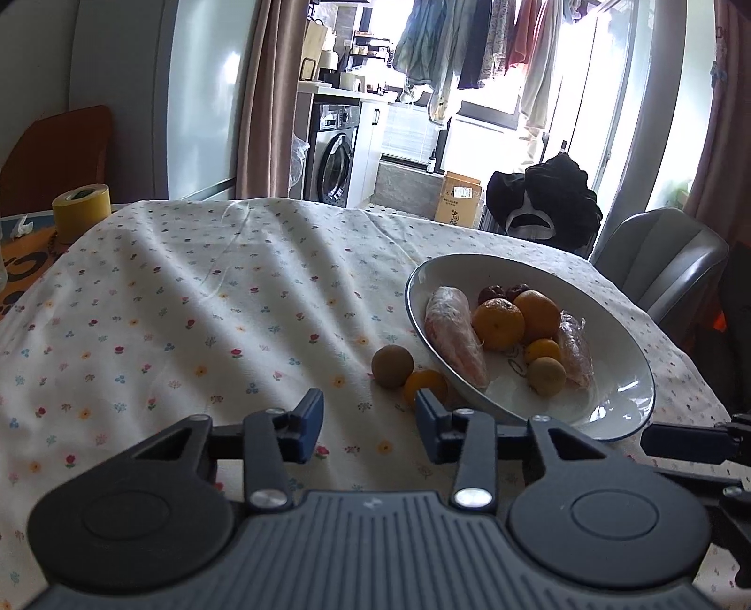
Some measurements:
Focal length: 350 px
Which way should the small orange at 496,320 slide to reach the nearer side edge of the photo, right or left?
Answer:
Right
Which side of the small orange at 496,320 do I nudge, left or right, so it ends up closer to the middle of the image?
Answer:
Right
